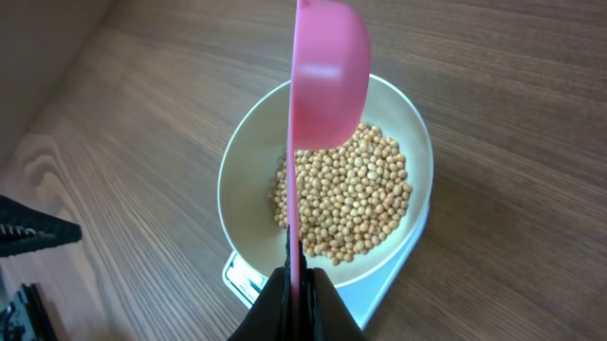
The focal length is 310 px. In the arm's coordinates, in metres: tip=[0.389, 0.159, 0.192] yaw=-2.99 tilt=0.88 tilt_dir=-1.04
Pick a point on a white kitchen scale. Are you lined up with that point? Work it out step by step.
White kitchen scale: pixel (363, 294)
Where the gripper would land if lowered straight down: (396, 286)
Gap right in the image ≈ -0.024 m
Gap up in the image ≈ -0.006 m
Image right, in the arm's axes = (cos(yaw), sin(yaw)) = (cos(-2.99), sin(-2.99)) = (-0.989, -0.151)
Image up, in the arm's axes = (-sin(yaw), cos(yaw)) = (0.151, -0.989)
Move = gap right × image right + gap up × image up = -0.024 × (-0.989, -0.151) + (-0.006) × (0.151, -0.989) = (0.023, 0.010) m
Goal = tip + move = (0.389, 0.159) + (0.023, 0.010) = (0.412, 0.169) m
Distance to move = √(0.023² + 0.010²) = 0.025 m
Lined up (within 0.02 m)? 0.025 ≥ 0.02, so no
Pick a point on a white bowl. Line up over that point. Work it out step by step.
White bowl: pixel (256, 236)
Where the gripper would land if lowered straight down: (396, 286)
Gap right in the image ≈ -0.100 m
Gap up in the image ≈ 0.039 m
Image right, in the arm's axes = (cos(yaw), sin(yaw)) = (cos(-2.99), sin(-2.99)) = (-0.989, -0.151)
Image up, in the arm's axes = (-sin(yaw), cos(yaw)) = (0.151, -0.989)
Move = gap right × image right + gap up × image up = -0.100 × (-0.989, -0.151) + 0.039 × (0.151, -0.989) = (0.105, -0.023) m
Goal = tip + move = (0.389, 0.159) + (0.105, -0.023) = (0.494, 0.136) m
Distance to move = √(0.105² + (-0.023)²) = 0.107 m
Lined up to begin with (within 0.02 m)? 0.107 ≥ 0.02, so no
